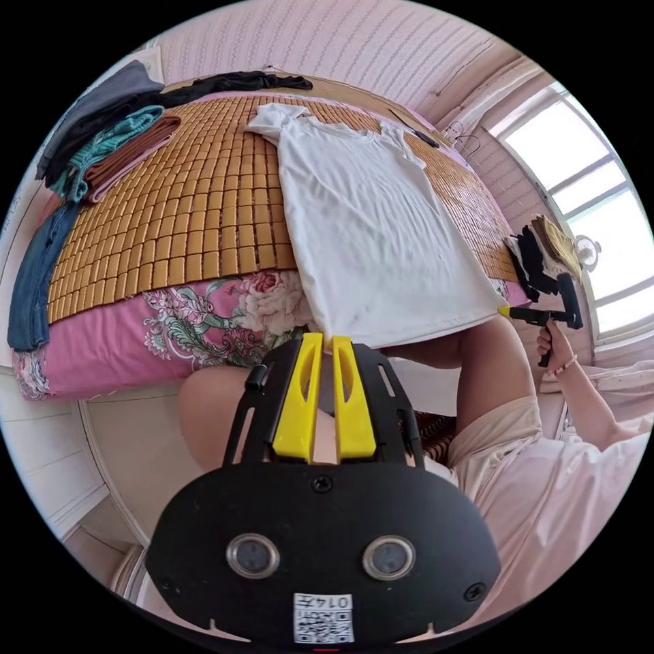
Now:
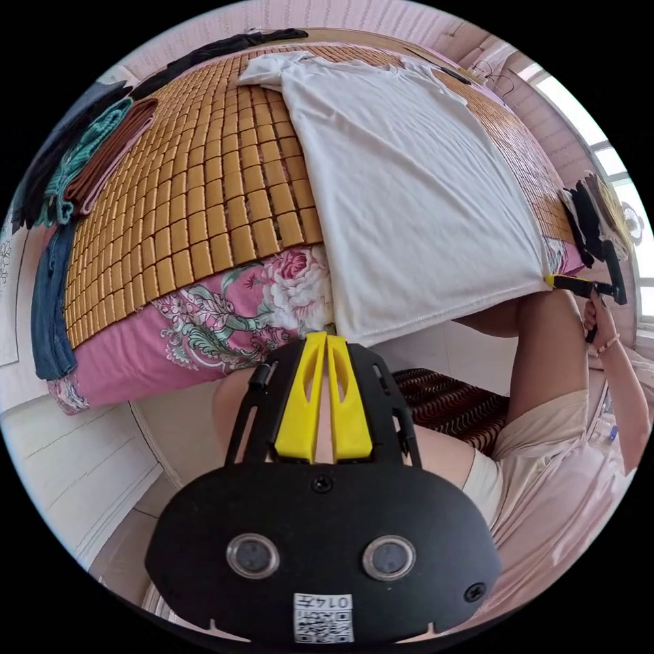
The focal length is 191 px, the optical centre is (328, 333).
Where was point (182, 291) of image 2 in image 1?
[171, 289]
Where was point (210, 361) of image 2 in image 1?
[183, 353]
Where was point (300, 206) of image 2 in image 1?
[276, 241]
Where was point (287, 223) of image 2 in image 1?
[265, 252]
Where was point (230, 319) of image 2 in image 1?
[208, 317]
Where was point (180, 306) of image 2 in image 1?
[167, 301]
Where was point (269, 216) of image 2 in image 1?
[252, 245]
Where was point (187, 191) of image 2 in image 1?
[191, 212]
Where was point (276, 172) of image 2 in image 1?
[262, 213]
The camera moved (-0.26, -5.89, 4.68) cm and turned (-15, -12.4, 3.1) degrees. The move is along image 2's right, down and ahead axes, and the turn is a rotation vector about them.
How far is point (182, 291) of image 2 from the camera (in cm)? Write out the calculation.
Match in image 1: (171, 289)
Lens distortion: too large to triangulate
Depth by eye ≈ 18.0 cm
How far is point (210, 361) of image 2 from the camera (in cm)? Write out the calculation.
Match in image 1: (183, 353)
Lens distortion: too large to triangulate
Depth by eye ≈ 20.3 cm
